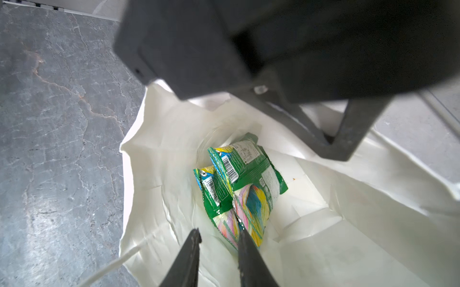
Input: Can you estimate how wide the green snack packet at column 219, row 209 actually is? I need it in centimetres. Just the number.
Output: 3.4
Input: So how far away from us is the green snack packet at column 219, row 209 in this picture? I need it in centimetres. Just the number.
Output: 20.5
